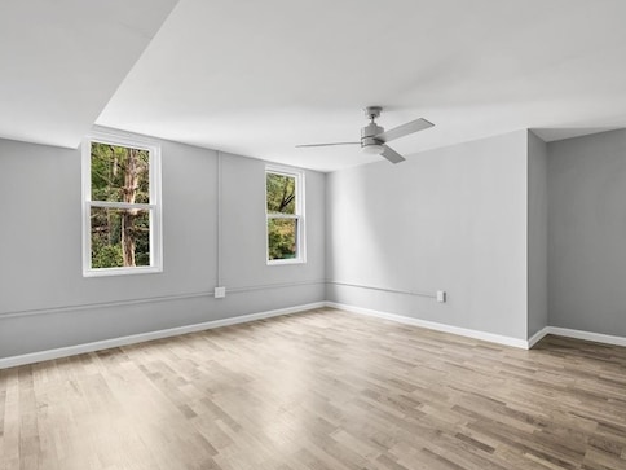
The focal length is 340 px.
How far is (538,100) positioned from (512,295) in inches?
83.9

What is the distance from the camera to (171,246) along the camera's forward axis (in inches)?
175

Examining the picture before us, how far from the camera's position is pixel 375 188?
18.0 feet

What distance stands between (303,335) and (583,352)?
3177 millimetres

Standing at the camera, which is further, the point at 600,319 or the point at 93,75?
the point at 600,319

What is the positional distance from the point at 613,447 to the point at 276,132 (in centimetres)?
389

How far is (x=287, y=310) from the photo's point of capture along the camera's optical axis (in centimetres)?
568

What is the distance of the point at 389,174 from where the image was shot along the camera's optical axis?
17.3 ft

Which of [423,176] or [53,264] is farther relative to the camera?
[423,176]

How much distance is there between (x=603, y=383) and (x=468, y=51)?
292 cm

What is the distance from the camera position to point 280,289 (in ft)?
18.4

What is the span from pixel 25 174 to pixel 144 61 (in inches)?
84.6

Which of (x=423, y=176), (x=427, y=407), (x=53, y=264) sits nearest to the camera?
(x=427, y=407)

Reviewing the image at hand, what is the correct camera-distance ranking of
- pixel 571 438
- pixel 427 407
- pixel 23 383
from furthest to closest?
1. pixel 23 383
2. pixel 427 407
3. pixel 571 438

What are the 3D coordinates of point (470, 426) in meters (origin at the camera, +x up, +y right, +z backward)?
(-1.26, 1.04, -2.16)

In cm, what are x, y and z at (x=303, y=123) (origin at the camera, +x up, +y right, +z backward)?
(119, -10, -368)

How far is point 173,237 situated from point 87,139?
1425 millimetres

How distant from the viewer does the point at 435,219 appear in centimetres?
469

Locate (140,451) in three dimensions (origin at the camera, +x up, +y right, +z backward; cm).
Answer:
(-127, -100, -199)

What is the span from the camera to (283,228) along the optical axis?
5908mm

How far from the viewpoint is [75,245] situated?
12.4 ft

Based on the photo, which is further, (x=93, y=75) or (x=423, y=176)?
(x=423, y=176)

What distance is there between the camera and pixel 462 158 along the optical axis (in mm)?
4372
